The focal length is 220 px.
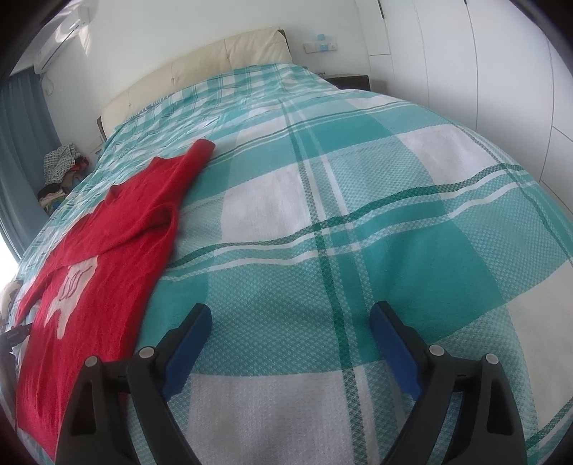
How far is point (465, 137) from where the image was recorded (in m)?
0.138

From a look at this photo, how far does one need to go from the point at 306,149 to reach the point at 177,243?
14.9cm

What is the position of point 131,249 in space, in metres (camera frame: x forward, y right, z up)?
(0.176, -0.155, -0.004)

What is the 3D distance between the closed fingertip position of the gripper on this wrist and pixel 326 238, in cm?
4.6

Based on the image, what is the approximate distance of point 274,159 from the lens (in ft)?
0.690

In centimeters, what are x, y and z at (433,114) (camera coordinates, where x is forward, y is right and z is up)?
(17.5, 16.1, 14.8)

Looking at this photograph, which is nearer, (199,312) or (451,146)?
(199,312)

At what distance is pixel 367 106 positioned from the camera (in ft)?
0.775

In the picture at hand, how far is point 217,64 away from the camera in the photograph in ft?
3.450

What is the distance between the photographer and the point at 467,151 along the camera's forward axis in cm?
13.2

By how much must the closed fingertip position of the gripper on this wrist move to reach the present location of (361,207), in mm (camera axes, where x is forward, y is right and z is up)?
(8, 46, 62)

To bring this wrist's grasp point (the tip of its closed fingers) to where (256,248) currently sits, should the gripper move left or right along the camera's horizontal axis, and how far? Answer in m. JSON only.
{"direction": "left", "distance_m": 0.024}

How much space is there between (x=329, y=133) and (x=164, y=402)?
24.2 centimetres

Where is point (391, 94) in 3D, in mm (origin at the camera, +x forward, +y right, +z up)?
(1190, 730, 1093)

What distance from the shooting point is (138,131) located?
3.521 ft

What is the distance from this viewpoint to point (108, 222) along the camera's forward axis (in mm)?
239

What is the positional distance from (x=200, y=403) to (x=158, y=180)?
0.286 m

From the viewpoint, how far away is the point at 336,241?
12.7 cm

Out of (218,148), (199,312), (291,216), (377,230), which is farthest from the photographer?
(218,148)

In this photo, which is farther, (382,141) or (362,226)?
(382,141)

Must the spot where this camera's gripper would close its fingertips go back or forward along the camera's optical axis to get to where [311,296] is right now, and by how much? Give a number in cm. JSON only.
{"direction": "back", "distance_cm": 2.2}

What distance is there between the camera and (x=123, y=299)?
0.129 meters

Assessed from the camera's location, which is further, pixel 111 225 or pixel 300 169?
pixel 111 225

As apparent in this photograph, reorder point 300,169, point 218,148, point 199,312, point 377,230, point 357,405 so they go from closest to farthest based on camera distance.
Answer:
point 357,405
point 199,312
point 377,230
point 300,169
point 218,148

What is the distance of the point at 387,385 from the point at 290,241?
0.100 meters

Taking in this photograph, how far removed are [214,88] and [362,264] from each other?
1429 millimetres

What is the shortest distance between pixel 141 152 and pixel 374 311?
100.5 cm
